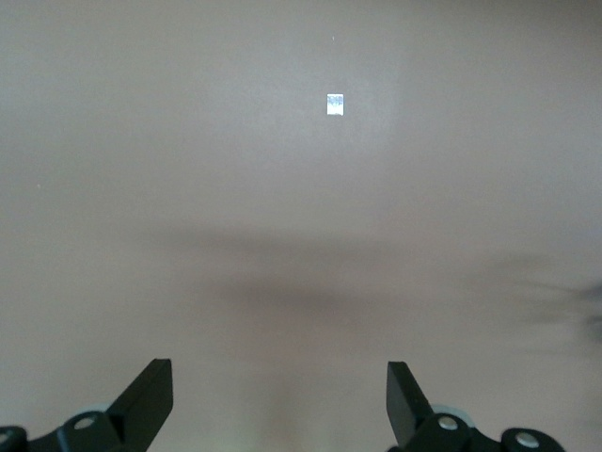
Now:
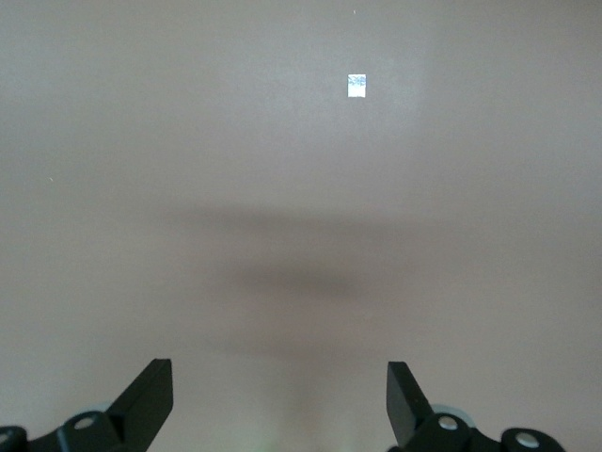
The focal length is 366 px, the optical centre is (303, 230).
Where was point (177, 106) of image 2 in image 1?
[166, 119]
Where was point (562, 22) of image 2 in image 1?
[517, 54]
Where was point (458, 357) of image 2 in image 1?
[430, 360]
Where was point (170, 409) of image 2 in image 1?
on the gripper
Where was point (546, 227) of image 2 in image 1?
[508, 237]
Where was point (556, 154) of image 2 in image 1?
[515, 171]
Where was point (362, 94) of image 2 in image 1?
[340, 112]
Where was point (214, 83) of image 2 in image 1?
[202, 98]
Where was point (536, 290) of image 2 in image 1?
[501, 296]
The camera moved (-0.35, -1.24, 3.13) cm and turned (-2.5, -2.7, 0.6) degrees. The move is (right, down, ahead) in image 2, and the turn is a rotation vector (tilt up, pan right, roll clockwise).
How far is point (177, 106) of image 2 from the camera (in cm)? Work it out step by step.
Match in image 1: (166, 119)
Lens distortion: small
Without the rotation = (166, 119) rotated by (2.5, 2.7, -0.6) degrees = (182, 105)
Shift in x = 182 - 177 = 5 px, too small to triangulate
Estimated depth ≈ 52.0 cm
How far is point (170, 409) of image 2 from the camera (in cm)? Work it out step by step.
Match in image 1: it moves with the camera, so can't triangulate
Estimated depth ≈ 15.5 cm
